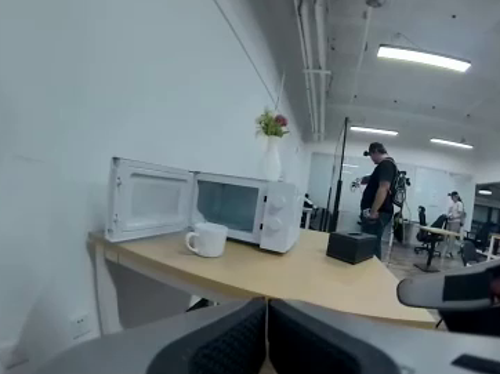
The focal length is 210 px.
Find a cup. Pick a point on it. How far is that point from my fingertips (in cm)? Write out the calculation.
Where the fingertips would meet: at (280, 290), depth ≈ 11.0 cm
Cup: at (207, 242), depth ≈ 58.3 cm
Forward = object depth − fingertip depth = 58.3 − 11.0 = 47.3 cm
Right of the fingertips ≈ -17.7 cm
Down from the fingertips ≈ 8.3 cm
Straight-line distance = √(forward² + right² + down²) = √(47.3² + (-17.7)² + 8.3²) = 51.2 cm
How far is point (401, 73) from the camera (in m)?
3.352
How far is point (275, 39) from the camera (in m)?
2.314
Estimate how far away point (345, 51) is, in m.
3.166
